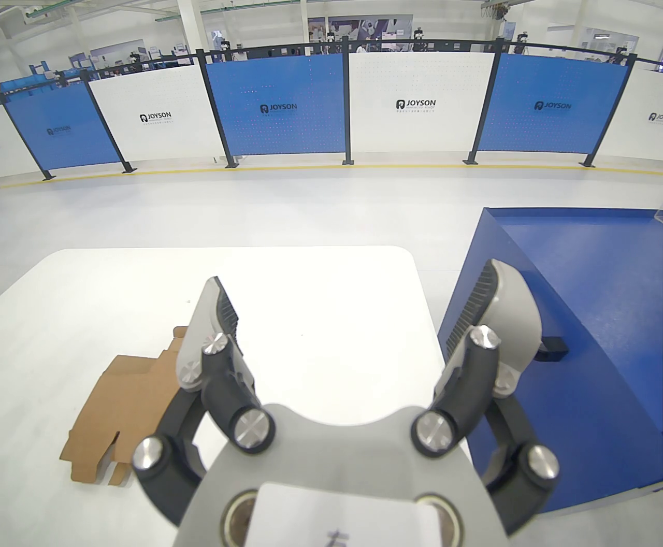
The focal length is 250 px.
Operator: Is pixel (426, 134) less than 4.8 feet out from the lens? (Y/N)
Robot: N
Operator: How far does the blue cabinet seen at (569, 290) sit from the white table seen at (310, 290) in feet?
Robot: 1.3
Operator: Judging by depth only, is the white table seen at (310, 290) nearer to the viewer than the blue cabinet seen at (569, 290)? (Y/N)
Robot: N
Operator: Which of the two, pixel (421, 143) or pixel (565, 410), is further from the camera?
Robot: pixel (421, 143)
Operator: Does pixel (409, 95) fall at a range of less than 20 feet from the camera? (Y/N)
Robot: Y
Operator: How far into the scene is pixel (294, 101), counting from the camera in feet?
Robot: 8.8
